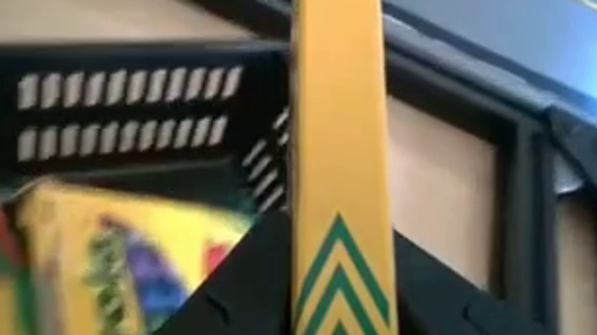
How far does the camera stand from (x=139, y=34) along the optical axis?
10.76 inches

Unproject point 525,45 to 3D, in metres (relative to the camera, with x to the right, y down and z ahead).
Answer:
(0.692, -0.375, 1.956)

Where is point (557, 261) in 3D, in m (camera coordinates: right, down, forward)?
(0.103, 0.037, 0.260)

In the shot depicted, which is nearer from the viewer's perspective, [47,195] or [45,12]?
[47,195]

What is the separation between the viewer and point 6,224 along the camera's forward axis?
0.448ft

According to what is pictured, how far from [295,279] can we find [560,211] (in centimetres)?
24.5

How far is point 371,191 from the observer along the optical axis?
7.3 cm

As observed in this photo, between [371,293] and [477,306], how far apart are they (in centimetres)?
1.4

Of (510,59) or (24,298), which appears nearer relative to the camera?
(24,298)

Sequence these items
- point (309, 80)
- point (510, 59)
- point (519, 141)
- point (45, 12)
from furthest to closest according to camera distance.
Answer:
point (510, 59), point (519, 141), point (45, 12), point (309, 80)

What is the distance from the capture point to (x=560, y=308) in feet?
0.817

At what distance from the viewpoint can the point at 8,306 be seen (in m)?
0.129

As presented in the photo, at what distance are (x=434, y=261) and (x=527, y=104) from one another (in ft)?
0.805

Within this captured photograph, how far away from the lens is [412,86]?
0.301 metres

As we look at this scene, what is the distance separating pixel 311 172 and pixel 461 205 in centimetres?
22.5

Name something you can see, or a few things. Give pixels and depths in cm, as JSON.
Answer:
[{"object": "black bin", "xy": [121, 117], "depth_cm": 21.3}, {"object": "flat yellow box", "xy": [340, 178], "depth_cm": 7.3}]

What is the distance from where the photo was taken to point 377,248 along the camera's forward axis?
0.071m

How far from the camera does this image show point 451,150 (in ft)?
0.993
